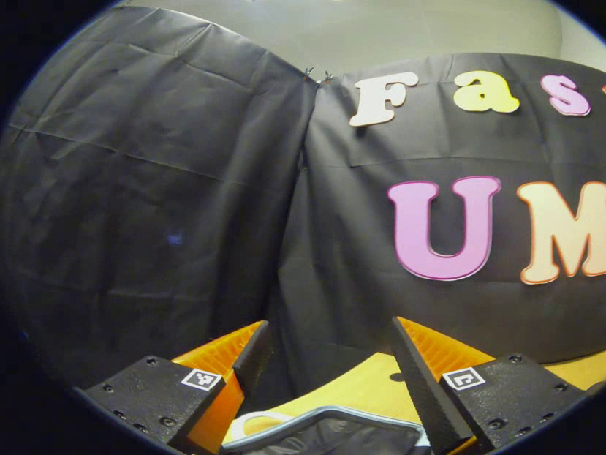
Q1. Tell me whether the light wooden desk located at 370,388 is closer to the camera than pixel 347,192.
A1. yes

Q2. Tell me whether pixel 315,223 is closer to the camera than pixel 358,228.
A2. no

Q3. Tell me whether pixel 490,111 is closer to the camera than pixel 343,173.
A3. yes

